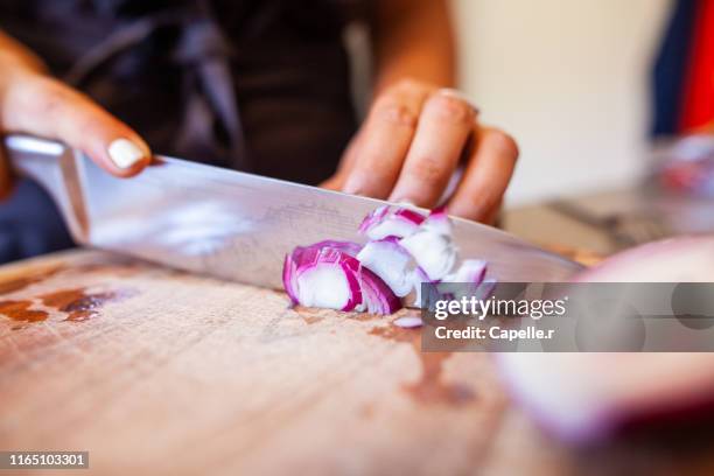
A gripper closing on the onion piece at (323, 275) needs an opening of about 2.9 cm.
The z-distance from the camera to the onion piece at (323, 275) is 27.0 cm.
